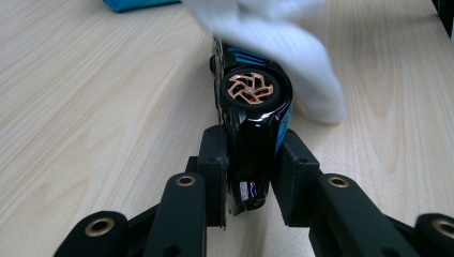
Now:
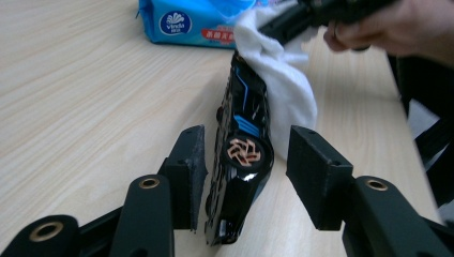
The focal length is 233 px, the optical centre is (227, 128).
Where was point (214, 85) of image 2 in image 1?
[190, 42]
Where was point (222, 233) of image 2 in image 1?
moved
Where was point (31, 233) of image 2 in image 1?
on the gripper
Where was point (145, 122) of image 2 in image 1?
[109, 101]
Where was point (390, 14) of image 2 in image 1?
out of view
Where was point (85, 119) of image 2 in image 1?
[42, 111]
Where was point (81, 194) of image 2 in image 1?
[38, 195]
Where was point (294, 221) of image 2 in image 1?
hidden
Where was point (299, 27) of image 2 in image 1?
out of view
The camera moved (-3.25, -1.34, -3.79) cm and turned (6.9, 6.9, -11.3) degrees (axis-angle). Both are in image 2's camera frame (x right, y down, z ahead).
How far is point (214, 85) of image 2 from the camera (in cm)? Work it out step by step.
Same point in image 1: (190, 42)
Lens distortion: small
Corrected for the turn = (190, 42) rotated by (-6.9, -6.9, 11.3) degrees = (177, 63)
Parallax in x = 177 - 214 = -37 px
Pixels from centre = 177 - 227 = -50 px
Depth = (focal length · move right - pixels from centre · move ahead) / parallax = (233 · (-3.25) - (-50) · (-3.79)) / (-37) = (-757.25 - 189.5) / (-37) = -946.75 / (-37) = 25.6 cm
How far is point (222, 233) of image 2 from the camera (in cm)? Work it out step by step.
Same point in image 1: it moved, so can't triangulate
Depth ≈ 9.6 cm
